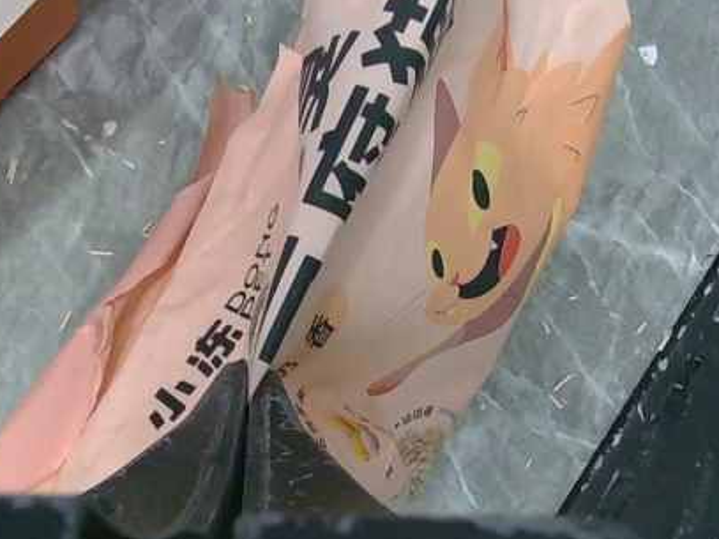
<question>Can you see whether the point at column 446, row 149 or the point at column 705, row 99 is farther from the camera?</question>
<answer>The point at column 705, row 99</answer>
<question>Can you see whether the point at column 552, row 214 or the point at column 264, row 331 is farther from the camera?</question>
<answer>The point at column 552, row 214</answer>
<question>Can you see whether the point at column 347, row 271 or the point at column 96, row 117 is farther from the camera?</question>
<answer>The point at column 96, row 117</answer>
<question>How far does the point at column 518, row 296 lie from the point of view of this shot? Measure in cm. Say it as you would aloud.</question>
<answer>Twenty-three centimetres</answer>
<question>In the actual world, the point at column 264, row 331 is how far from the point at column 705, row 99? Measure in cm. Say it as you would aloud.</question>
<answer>Twenty-eight centimetres</answer>
